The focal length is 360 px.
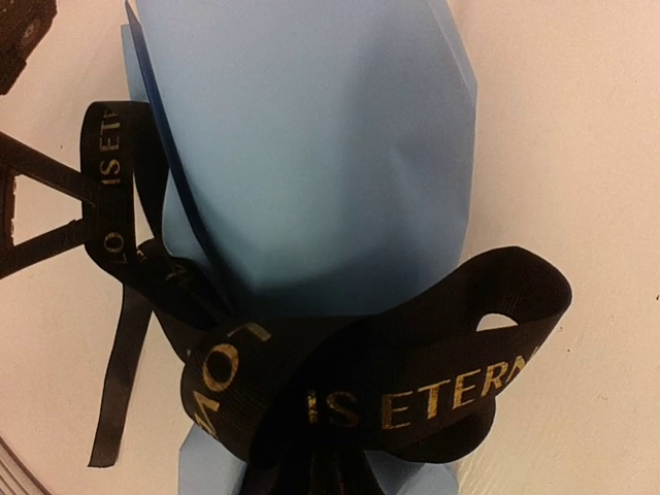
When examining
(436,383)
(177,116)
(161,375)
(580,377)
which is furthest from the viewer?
(161,375)

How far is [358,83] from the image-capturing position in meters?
0.082

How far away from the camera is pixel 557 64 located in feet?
0.542

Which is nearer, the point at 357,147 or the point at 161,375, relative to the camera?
the point at 357,147

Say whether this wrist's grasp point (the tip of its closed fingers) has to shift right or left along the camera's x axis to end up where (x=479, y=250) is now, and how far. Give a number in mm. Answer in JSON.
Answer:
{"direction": "right", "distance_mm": 77}

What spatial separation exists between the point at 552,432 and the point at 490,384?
0.142m

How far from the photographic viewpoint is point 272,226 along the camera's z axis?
0.093 m

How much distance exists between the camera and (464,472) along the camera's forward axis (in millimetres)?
156

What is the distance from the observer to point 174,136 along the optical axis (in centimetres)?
9.1

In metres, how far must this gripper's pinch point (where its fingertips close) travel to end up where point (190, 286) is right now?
0.058

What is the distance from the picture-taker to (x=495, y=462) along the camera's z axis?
15.3 centimetres

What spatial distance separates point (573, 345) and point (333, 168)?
6.34 inches

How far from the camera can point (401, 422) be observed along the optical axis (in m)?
0.061

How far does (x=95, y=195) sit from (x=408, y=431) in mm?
143

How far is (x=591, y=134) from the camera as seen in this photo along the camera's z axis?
0.517 ft

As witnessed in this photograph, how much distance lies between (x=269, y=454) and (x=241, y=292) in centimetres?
5.1

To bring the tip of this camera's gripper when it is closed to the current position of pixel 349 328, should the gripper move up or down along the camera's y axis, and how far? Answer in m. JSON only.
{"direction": "up", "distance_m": 0.036}

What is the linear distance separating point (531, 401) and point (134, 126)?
0.226 m

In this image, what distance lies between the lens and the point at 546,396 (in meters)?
0.151

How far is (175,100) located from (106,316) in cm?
19.2

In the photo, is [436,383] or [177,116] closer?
[436,383]

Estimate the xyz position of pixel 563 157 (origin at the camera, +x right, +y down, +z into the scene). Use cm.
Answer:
(13.3, -5.0, 16.1)

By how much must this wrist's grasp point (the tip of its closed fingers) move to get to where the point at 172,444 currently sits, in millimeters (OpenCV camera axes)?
(-101, 78, 101)

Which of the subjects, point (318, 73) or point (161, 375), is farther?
point (161, 375)

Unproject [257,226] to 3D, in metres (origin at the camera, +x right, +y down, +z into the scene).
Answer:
(-0.017, -0.006, 0.093)

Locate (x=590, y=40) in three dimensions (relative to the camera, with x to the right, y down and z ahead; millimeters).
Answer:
(177, -137, 160)

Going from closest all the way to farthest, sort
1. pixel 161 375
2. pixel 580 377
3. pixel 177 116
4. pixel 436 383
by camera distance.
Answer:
pixel 436 383, pixel 177 116, pixel 580 377, pixel 161 375
